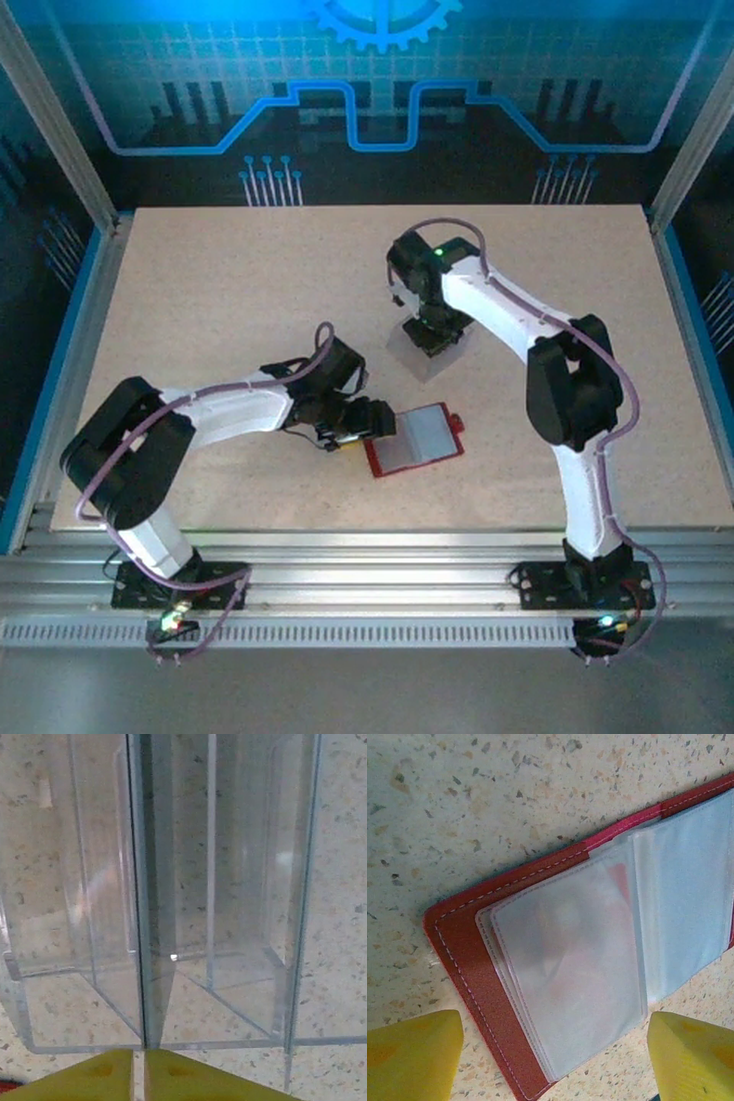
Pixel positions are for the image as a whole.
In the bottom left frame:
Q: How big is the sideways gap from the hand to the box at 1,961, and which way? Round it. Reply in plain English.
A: The sideways correction needed to align the end effector with the box at 1,961 is 5 centimeters to the left.
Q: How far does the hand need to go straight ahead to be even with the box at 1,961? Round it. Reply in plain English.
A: Counting only the direction the gripper points, the box at 1,961 is ahead of the jaw tips by 6 centimeters.
